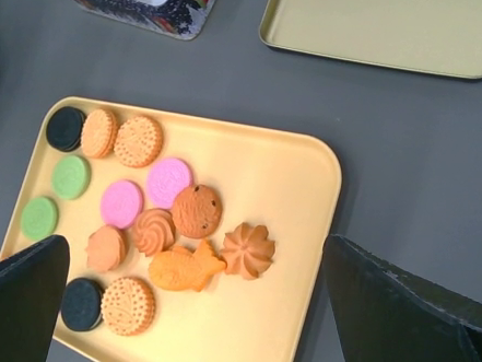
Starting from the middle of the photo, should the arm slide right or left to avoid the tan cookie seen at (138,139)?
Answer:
right
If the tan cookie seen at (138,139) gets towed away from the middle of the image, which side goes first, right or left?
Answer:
left
